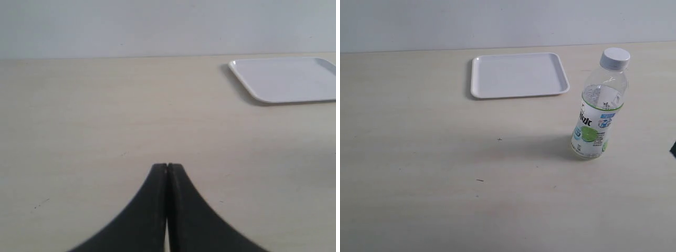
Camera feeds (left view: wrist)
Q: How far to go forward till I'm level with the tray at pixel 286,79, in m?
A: 0.371
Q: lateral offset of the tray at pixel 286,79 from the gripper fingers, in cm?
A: right by 21.8
